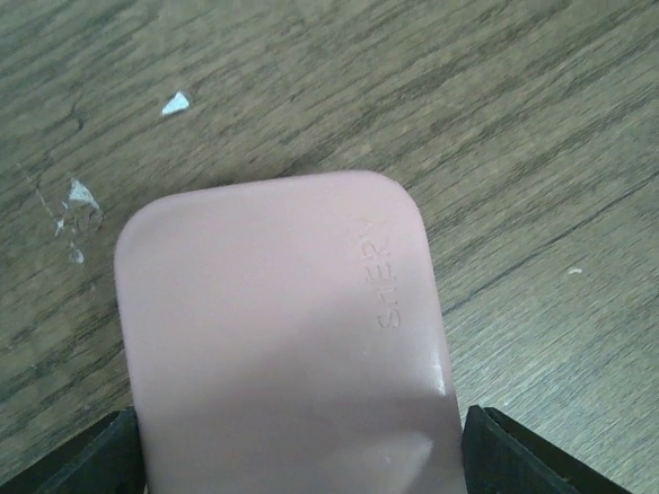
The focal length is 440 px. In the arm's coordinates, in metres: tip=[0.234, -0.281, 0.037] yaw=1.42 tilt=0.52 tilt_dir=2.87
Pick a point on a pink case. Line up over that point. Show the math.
Pink case: pixel (275, 338)
Spot straight below the gripper: (305, 435)
Error right in the image ≈ -0.006 m
Error up in the image ≈ 0.021 m
Image right, in the arm's axes = (cos(yaw), sin(yaw)) = (cos(1.42), sin(1.42)) = (0.150, 0.989)
Image up, in the arm's axes = (-sin(yaw), cos(yaw)) = (-0.989, 0.150)
Move = error right × image right + error up × image up = -0.006 × (0.150, 0.989) + 0.021 × (-0.989, 0.150) = (-0.022, -0.003) m
Target = tip + move = (0.234, -0.281) + (-0.022, -0.003) = (0.212, -0.284) m
Distance to move = √((-0.022)² + (-0.003)²) = 0.022 m
Lined up before the move (within 0.02 m)? 0.022 ≥ 0.02, so no
